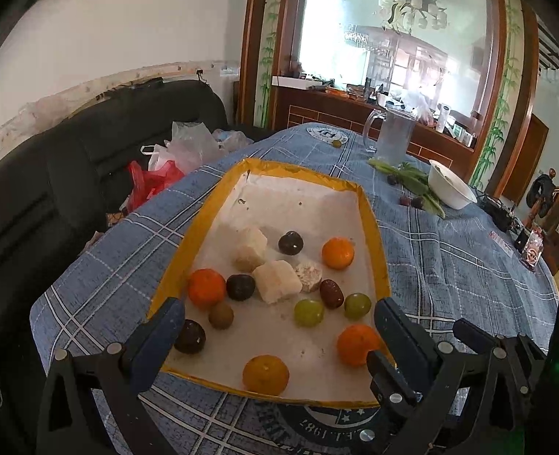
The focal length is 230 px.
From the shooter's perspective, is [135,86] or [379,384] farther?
[135,86]

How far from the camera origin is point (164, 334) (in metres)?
0.076

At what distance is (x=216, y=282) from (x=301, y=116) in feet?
3.982

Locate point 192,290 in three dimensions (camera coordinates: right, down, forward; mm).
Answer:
(-71, 51, 169)

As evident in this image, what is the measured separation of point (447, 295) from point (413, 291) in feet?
0.186

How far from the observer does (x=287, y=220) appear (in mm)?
289

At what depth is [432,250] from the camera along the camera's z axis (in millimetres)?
266

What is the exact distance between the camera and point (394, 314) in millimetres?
84

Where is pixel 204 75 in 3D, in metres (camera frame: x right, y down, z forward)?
(-0.493, -1.004, 1.173)

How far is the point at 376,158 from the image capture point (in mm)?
489

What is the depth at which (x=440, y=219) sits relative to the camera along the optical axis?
0.318 m

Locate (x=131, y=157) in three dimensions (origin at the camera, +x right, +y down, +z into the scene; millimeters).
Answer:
(-597, -285, 732)

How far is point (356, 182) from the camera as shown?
1.307 feet

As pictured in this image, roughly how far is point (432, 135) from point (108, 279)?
1.263 metres

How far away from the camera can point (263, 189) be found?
33.0 centimetres

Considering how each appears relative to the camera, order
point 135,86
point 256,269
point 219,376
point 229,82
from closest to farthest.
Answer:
point 219,376, point 256,269, point 135,86, point 229,82

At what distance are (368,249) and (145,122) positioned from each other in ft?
3.258

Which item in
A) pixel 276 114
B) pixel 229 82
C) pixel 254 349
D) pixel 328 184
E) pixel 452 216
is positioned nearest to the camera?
pixel 254 349

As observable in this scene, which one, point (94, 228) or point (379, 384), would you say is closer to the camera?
point (379, 384)

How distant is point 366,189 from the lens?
0.376 m

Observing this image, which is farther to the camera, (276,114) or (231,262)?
(276,114)

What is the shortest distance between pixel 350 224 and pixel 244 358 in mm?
216

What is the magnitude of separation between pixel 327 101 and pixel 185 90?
0.740 metres
